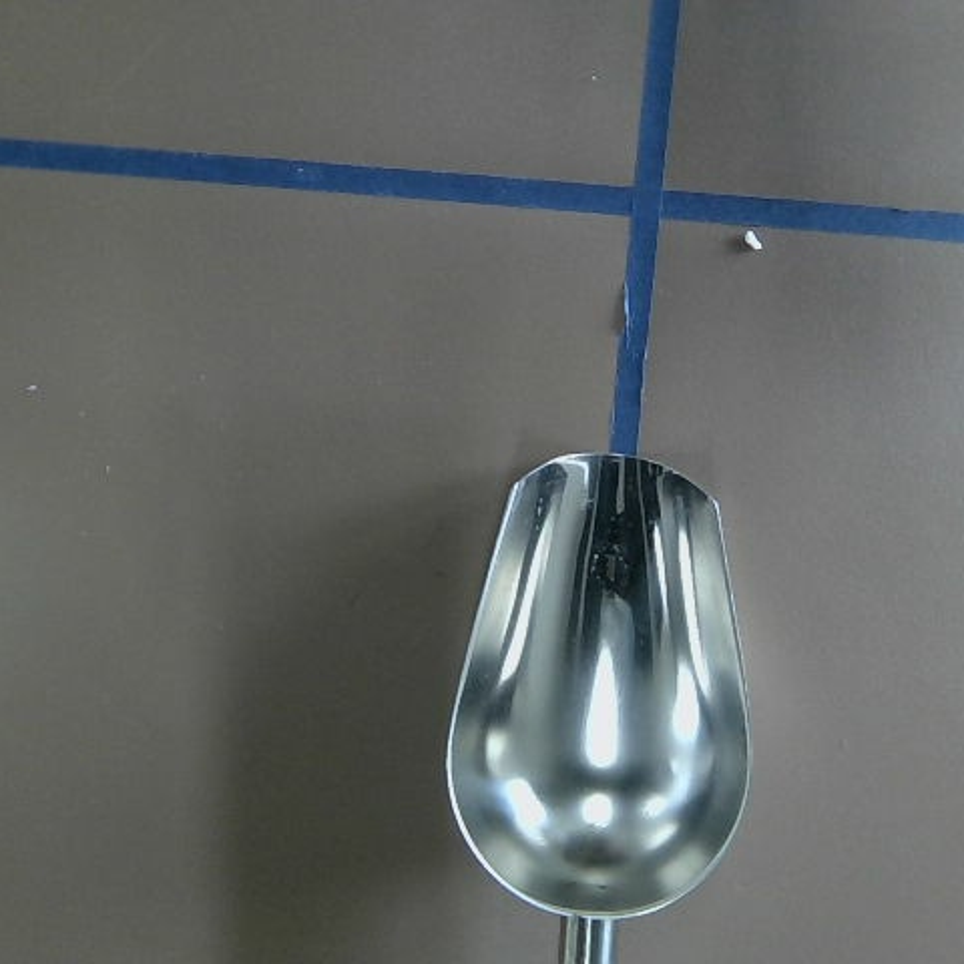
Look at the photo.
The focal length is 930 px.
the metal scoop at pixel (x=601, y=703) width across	9.7 cm
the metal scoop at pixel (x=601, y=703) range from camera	30.6 cm
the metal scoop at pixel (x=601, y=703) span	15.3 cm
